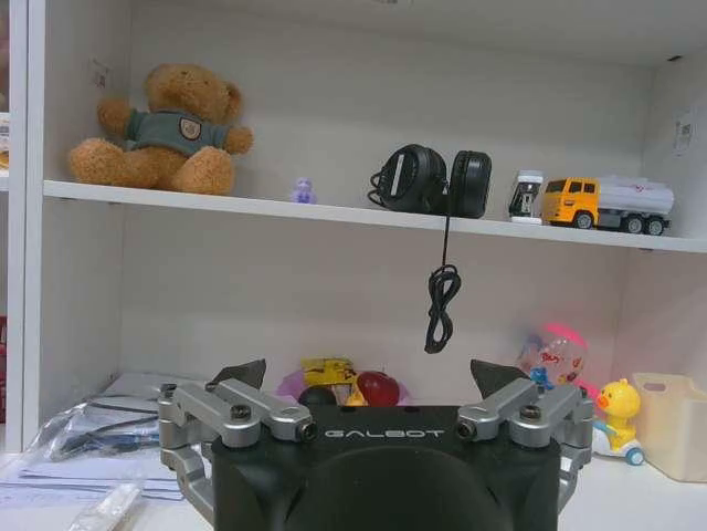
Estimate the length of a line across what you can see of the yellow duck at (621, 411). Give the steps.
True size ≈ 9.0 cm
Opposite edges: (612, 382), (631, 441)
Size in the image = sqrt((631 - 612)^2 + (441 - 382)^2) = 62 px
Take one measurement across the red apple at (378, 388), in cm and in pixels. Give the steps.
True size ≈ 6.3 cm
Opposite edges: (360, 388), (399, 388)
Size in the image = 399 - 360 = 39 px
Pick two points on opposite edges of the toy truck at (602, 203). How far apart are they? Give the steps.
True size ≈ 20.2 cm
Opposite edges: (544, 199), (670, 208)
Size in the image = sqrt((670 - 544)^2 + (208 - 199)^2) = 126 px
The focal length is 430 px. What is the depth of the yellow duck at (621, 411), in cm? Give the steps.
Distance from the camera = focal length * true size / size in the image = 430 * 9.0 / 62 = 62.4 cm
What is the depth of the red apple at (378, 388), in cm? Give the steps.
Distance from the camera = focal length * true size / size in the image = 430 * 6.3 / 39 = 69.5 cm
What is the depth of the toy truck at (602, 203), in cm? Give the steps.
Distance from the camera = focal length * true size / size in the image = 430 * 20.2 / 126 = 68.9 cm
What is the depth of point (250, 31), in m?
0.743
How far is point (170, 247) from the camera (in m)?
0.770
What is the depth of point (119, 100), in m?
0.652
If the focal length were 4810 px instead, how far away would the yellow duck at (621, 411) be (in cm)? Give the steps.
Distance from the camera = focal length * true size / size in the image = 4810 * 9.0 / 62 = 698.2 cm
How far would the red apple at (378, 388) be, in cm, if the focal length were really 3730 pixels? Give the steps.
Distance from the camera = focal length * true size / size in the image = 3730 * 6.3 / 39 = 602.5 cm
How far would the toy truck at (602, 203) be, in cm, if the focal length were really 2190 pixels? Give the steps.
Distance from the camera = focal length * true size / size in the image = 2190 * 20.2 / 126 = 351.1 cm
